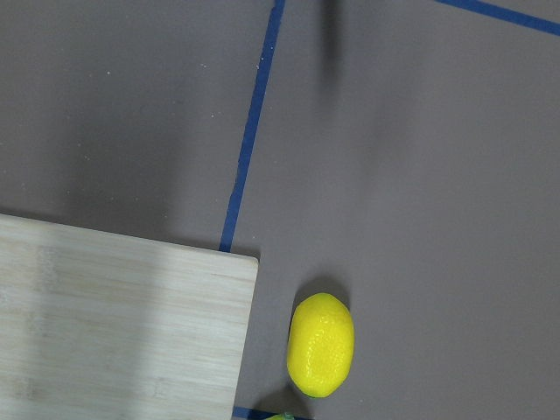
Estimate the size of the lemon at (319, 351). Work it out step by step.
Real size: about 8.3 cm
Edge pixels: (315, 397), (326, 293)
Apparent size = sqrt((326 - 315)^2 + (397 - 293)^2) = 105 px
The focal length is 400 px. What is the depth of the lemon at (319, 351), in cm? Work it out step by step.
Depth = focal length * real size / apparent size = 400 * 8.3 / 105 = 31.6 cm
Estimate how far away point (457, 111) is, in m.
0.355
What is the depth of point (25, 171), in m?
0.335
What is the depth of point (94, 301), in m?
0.334
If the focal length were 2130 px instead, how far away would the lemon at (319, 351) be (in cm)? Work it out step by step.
Depth = focal length * real size / apparent size = 2130 * 8.3 / 105 = 168.4 cm
